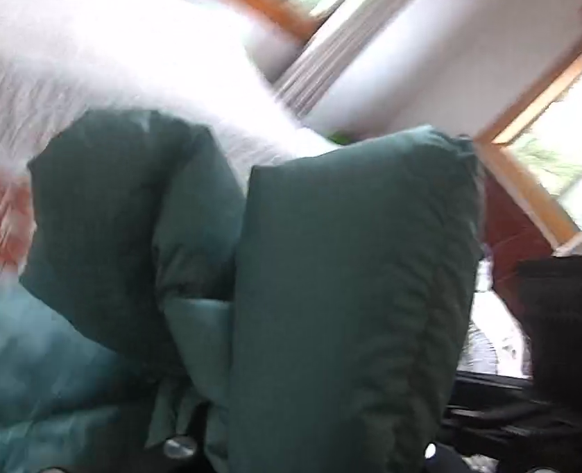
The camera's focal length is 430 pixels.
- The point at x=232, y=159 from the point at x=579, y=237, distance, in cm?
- 239.8 cm
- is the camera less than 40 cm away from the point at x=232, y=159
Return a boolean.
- False
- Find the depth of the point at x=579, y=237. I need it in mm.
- 2150 mm
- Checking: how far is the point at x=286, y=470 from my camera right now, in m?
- 0.070 m
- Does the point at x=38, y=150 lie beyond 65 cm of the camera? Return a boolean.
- False
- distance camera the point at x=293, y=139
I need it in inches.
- 31.4 in
